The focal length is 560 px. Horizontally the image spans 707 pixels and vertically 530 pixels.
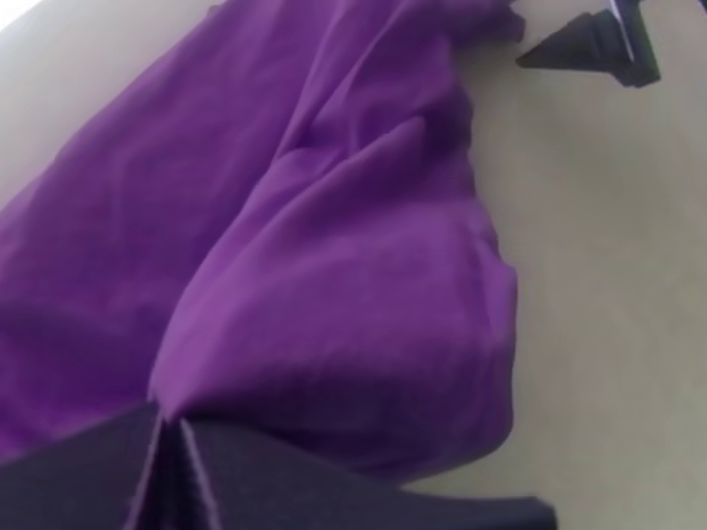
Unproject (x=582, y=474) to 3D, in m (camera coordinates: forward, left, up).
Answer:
(0.291, -0.142, -0.115)

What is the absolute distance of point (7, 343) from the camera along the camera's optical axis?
0.218m

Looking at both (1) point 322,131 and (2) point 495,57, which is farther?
(2) point 495,57

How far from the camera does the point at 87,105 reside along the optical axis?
1.092 feet

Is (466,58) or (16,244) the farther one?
(466,58)

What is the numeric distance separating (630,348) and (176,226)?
0.940 feet

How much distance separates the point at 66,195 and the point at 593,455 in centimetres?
33.0

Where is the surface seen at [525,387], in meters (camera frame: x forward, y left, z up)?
(0.305, -0.102, -0.067)

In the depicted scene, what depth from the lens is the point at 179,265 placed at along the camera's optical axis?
25.9 cm

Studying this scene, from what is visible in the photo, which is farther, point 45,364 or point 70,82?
point 70,82

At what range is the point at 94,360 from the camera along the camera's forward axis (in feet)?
0.749

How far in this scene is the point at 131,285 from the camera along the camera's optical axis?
0.817ft

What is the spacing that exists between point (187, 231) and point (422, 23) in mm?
188

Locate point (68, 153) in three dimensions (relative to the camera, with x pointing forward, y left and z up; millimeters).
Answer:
(266, 150, 62)

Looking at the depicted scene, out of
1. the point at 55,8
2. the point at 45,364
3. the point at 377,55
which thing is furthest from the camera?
the point at 55,8

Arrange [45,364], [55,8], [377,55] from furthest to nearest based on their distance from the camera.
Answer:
[55,8]
[377,55]
[45,364]

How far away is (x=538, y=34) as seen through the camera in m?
0.424

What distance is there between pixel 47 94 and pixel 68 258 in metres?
0.166

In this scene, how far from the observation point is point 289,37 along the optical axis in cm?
33.5

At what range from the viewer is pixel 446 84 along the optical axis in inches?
11.91

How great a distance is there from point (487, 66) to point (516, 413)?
24.6 centimetres

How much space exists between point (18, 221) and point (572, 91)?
15.70 inches

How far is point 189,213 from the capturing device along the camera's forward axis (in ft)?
0.888
